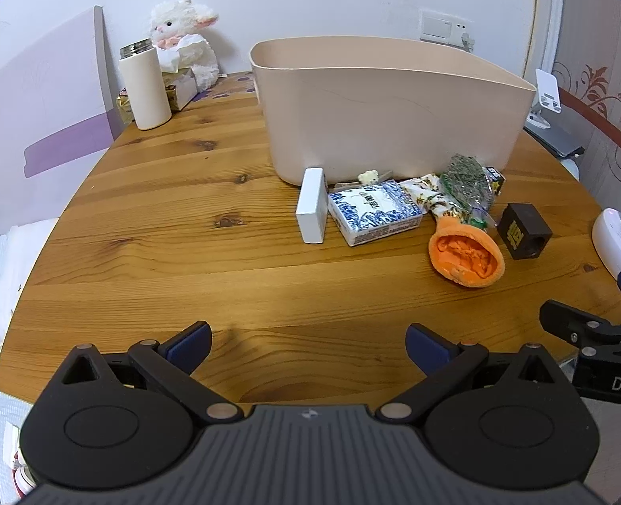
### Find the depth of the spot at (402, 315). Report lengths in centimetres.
18.5

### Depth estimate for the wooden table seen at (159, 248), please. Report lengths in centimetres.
23.0

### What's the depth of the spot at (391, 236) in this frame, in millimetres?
231

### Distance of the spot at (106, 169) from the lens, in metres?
0.338

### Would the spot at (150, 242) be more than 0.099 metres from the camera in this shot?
yes

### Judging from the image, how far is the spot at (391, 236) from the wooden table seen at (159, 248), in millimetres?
195

